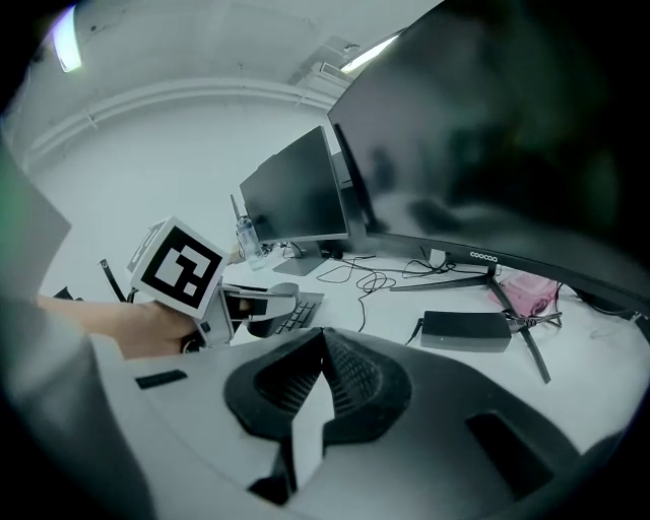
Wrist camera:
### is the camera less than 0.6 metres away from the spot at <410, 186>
Yes.

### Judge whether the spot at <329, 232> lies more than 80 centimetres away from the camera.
No.

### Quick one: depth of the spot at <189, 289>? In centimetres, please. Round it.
Its depth is about 10 centimetres.

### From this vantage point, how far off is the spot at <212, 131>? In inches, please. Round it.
About 56 inches from the camera.

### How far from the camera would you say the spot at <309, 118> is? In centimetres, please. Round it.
234 centimetres, roughly.

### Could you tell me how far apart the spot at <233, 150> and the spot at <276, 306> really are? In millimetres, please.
Approximately 2361 millimetres.

